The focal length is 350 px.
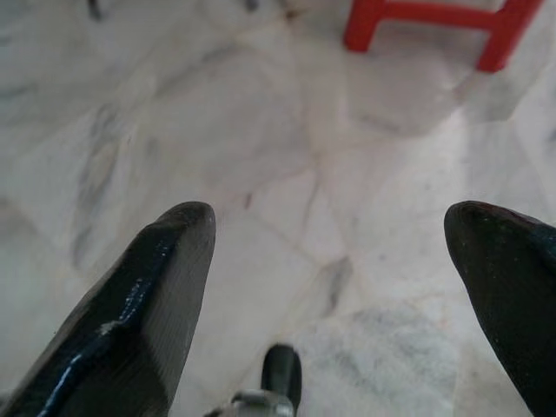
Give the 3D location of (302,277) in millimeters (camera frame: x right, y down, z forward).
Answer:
(55, 140, 690)

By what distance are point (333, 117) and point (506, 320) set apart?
2.581ft

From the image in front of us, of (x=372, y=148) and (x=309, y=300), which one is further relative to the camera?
(x=372, y=148)

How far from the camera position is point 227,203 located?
76.9 centimetres

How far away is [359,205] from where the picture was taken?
74.1 cm

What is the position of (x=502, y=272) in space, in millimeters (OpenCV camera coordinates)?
(50, 15, 77)

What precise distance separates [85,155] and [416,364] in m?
0.832

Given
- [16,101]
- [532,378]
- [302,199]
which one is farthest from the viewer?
[16,101]

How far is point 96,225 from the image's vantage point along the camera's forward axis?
2.586ft

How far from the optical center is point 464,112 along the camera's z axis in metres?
0.822

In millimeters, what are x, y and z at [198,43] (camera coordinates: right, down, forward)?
(-189, -404, 886)

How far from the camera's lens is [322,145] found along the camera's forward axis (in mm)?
803

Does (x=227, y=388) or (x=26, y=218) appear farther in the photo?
(x=26, y=218)

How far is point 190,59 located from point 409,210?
629mm

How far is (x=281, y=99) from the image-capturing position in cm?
84.0

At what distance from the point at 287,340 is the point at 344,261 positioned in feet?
0.600

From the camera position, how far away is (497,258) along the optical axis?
7.8cm

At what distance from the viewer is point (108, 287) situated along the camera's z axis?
0.060 meters

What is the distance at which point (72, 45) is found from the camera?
917 millimetres

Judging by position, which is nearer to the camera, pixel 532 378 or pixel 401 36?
pixel 532 378

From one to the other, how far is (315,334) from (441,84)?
2.106 ft

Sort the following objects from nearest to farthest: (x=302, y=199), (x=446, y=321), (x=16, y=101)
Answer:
1. (x=446, y=321)
2. (x=302, y=199)
3. (x=16, y=101)

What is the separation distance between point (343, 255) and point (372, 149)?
25.7 centimetres
